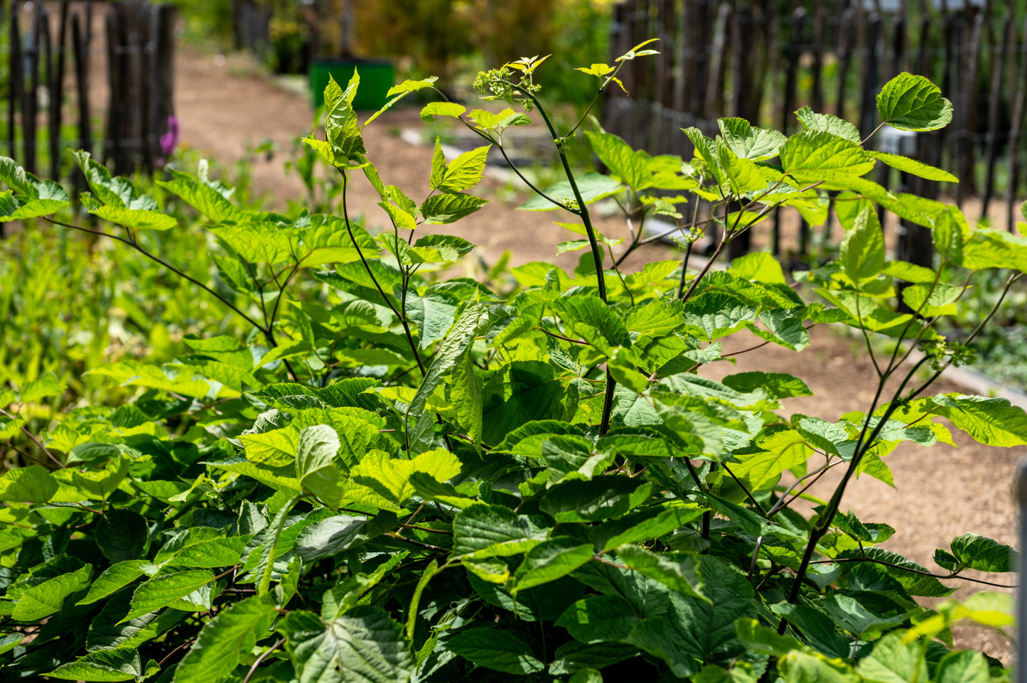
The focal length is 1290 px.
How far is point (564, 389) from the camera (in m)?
1.411
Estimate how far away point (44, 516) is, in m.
1.621
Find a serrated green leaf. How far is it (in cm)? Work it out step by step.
Pixel: (348, 646)
Edges: (277, 629), (412, 657)
Span in pixels = √((412 − 277)² + (657 − 629)²) = 138 px
True span ≈ 12.9 cm
Distance = focal length × true span / span in pixels = 1290 × 12.9 / 138 = 120.6 cm
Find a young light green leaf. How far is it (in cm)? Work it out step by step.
Pixel: (566, 194)
Edges: (518, 207), (625, 185)
Span in pixels = √((625 − 518)² + (207 − 185)²) = 109 px
True span ≈ 14.1 cm
Distance = focal length × true span / span in pixels = 1290 × 14.1 / 109 = 166.9 cm
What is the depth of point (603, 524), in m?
1.271
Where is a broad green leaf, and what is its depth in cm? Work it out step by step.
Pixel: (699, 622)
Edges: (658, 657), (747, 581)
Span in pixels = √((747 − 658)² + (657 − 581)²) = 117 px
True span ≈ 11.5 cm
Distance = focal length × true span / span in pixels = 1290 × 11.5 / 117 = 126.8 cm
